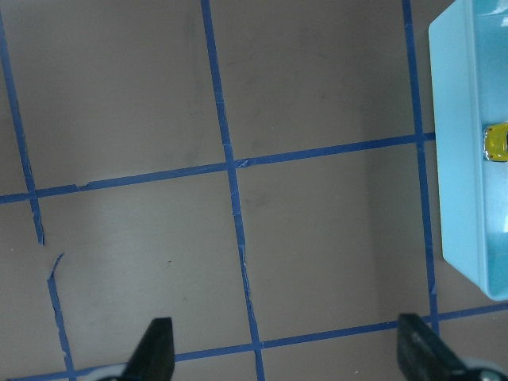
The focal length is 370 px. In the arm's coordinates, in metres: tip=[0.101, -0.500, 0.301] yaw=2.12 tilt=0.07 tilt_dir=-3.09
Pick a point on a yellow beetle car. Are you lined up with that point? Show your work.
Yellow beetle car: at (497, 143)
Going straight down, the gripper lands at: (258, 223)
Offset right in the picture ≈ 0.283 m
Offset up in the picture ≈ 0.093 m
Picture right, in the arm's axes = (cos(yaw), sin(yaw)) = (cos(2.12), sin(2.12)) = (-0.522, 0.853)
Picture up, in the arm's axes = (-sin(yaw), cos(yaw)) = (-0.853, -0.522)
Move = offset right × picture right + offset up × picture up = 0.283 × (-0.522, 0.853) + 0.093 × (-0.853, -0.522) = (-0.227, 0.193) m
New position = tip + move = (0.101, -0.500) + (-0.227, 0.193) = (-0.126, -0.307) m
Distance to move = √((-0.227)² + 0.193²) = 0.298 m
Lined up (within 0.02 m)? 0.298 ≥ 0.02, so no
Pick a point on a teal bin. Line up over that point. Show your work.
Teal bin: at (454, 159)
Going straight down, the gripper lands at: (258, 223)
Offset right in the picture ≈ 0.221 m
Offset up in the picture ≈ 0.075 m
Picture right, in the arm's axes = (cos(yaw), sin(yaw)) = (cos(2.12), sin(2.12)) = (-0.522, 0.853)
Picture up, in the arm's axes = (-sin(yaw), cos(yaw)) = (-0.853, -0.522)
Move = offset right × picture right + offset up × picture up = 0.221 × (-0.522, 0.853) + 0.075 × (-0.853, -0.522) = (-0.179, 0.149) m
New position = tip + move = (0.101, -0.500) + (-0.179, 0.149) = (-0.078, -0.351) m
Distance to move = √((-0.179)² + 0.149²) = 0.233 m
Lined up to begin with (within 0.02 m)? 0.233 ≥ 0.02, so no
